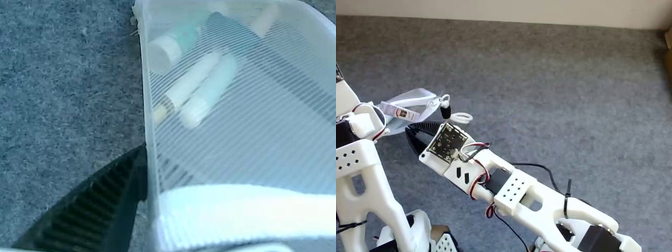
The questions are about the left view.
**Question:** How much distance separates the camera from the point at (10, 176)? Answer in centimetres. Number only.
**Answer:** 24.7

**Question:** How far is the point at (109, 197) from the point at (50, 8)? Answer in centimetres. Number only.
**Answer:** 19.5

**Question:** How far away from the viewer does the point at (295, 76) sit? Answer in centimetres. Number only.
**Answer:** 24.3

